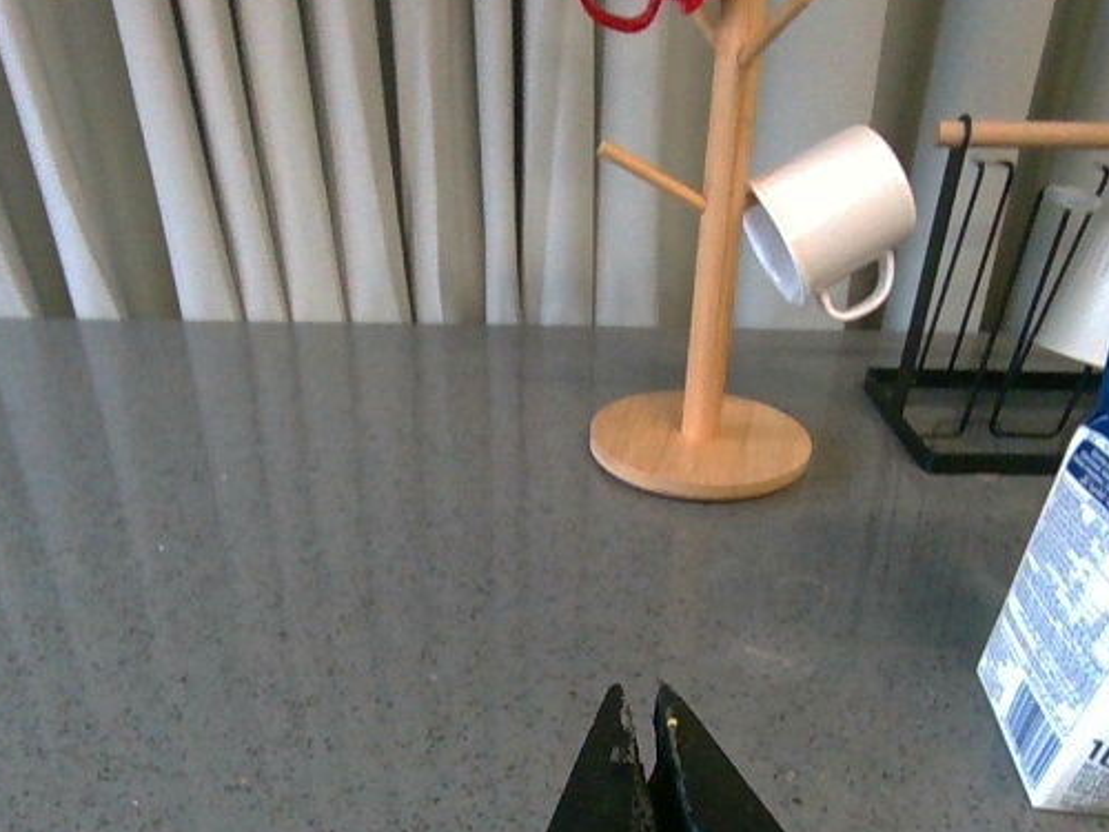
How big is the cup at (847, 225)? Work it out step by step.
Actual span ≈ 8.5 cm
Opposite edges: (765, 272), (910, 191)
Apparent span = √((910 − 765)² + (272 − 191)²) = 166 px
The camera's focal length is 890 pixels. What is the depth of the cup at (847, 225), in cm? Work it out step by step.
Depth = focal length × actual span ÷ apparent span = 890 × 8.5 ÷ 166 = 45.6 cm
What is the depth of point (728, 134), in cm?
41.9
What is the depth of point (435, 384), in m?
0.616
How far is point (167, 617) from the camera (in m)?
0.378
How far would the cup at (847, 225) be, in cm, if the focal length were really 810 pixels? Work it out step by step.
Depth = focal length × actual span ÷ apparent span = 810 × 8.5 ÷ 166 = 41.5 cm
